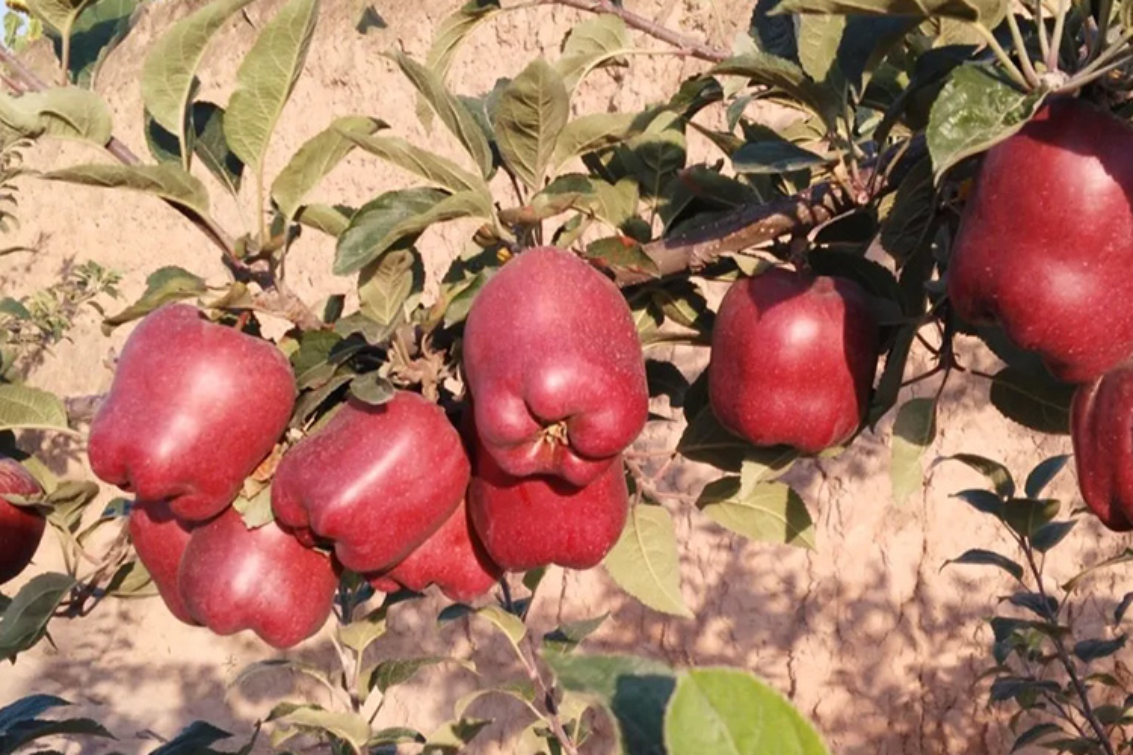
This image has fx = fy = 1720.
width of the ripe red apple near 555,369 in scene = 2.5 in
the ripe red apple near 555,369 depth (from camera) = 24.9 in
